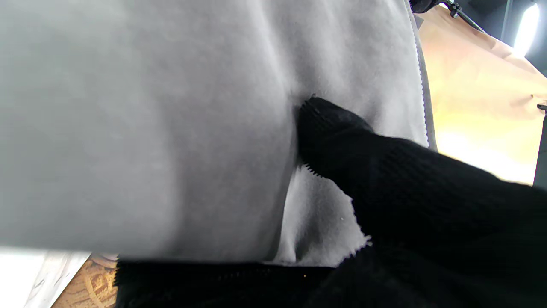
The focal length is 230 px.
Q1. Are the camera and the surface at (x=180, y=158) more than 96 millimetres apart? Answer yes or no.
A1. no

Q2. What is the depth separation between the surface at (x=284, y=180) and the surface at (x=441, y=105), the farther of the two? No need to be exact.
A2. Roughly 665 millimetres farther from the camera.

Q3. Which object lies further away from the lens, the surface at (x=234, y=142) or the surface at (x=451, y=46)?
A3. The surface at (x=451, y=46) is the farther one.

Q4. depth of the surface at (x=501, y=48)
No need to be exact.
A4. Roughly 859 millimetres.

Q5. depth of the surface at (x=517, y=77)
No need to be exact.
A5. Close to 842 millimetres.

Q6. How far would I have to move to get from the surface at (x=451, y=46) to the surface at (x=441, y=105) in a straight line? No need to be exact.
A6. approx 247 millimetres

